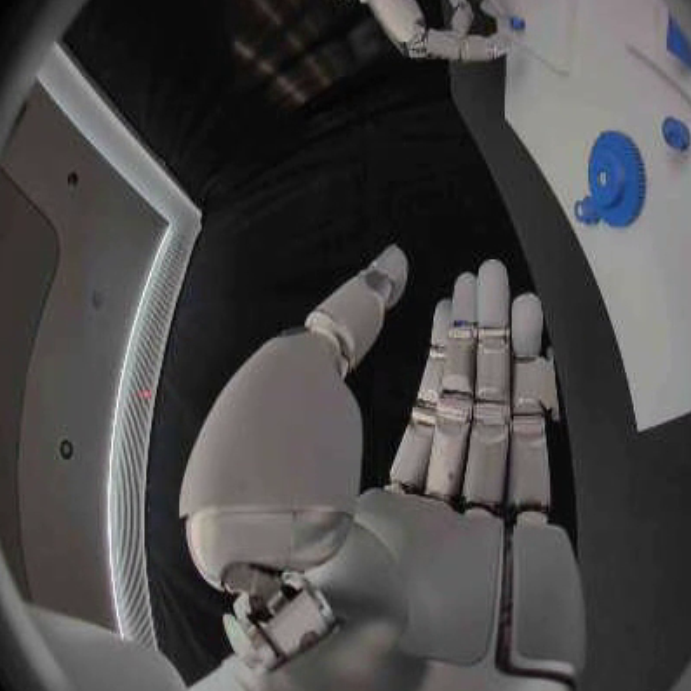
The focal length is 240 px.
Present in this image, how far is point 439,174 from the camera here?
75.3 cm

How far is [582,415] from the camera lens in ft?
0.605

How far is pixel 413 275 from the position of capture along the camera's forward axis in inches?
26.24

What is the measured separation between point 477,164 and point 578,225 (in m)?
0.760

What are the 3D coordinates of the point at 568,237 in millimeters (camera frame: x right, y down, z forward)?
(241, -100, 175)

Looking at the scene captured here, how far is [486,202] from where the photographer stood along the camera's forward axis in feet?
2.090

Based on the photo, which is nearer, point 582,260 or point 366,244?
point 582,260

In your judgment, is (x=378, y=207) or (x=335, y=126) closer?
(x=378, y=207)

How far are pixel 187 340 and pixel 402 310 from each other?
1129 millimetres

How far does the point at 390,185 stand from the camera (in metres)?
0.834

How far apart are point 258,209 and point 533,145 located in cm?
129.6

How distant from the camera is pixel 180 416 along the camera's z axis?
0.987m

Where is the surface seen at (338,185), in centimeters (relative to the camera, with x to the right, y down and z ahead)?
(-4.3, -56.6, 96.3)

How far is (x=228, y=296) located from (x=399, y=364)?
2.816ft

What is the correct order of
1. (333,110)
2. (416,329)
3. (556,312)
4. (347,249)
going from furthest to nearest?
(333,110) > (347,249) > (416,329) > (556,312)

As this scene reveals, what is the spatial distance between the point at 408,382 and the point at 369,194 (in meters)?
0.625

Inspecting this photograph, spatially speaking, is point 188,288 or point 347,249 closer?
point 347,249

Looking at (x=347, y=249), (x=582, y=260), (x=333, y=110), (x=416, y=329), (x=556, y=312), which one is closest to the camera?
(x=582, y=260)

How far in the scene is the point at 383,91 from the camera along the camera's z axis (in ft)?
3.312

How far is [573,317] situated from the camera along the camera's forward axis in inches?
7.59

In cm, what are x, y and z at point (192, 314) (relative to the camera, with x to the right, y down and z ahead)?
(-86.4, -14.3, 118.8)

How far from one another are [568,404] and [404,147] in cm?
100.9

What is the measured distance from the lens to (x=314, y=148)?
1.165 m
